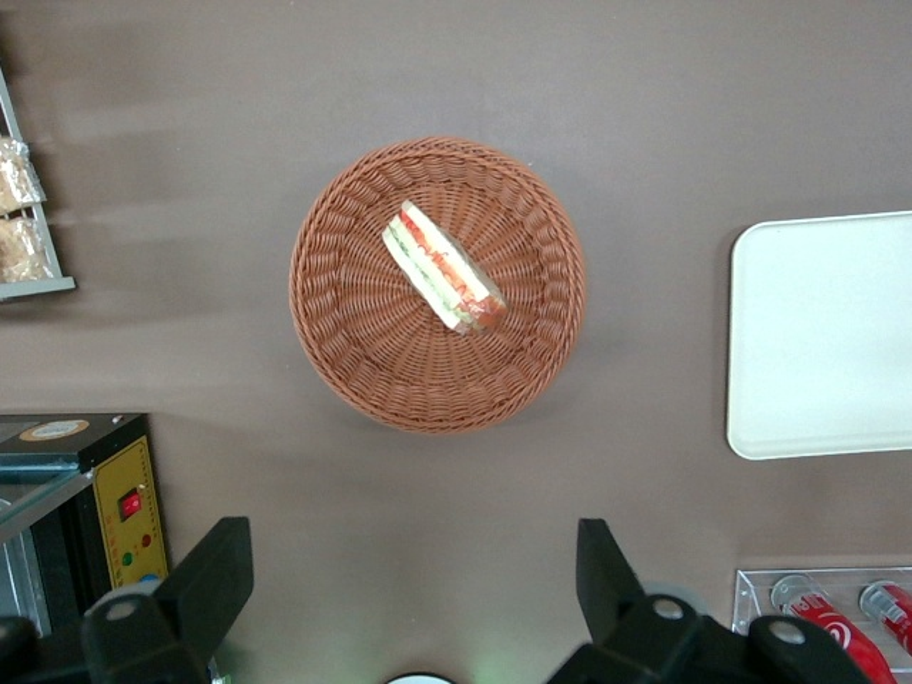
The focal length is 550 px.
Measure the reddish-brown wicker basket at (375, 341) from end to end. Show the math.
Actual size ≈ 29.0 cm
Opposite edges: (305, 220), (569, 352)
Size in pixels = √((569 − 305)² + (352 − 220)²) = 295 px
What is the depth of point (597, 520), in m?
0.137
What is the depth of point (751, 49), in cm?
54.3
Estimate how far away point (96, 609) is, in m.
0.103
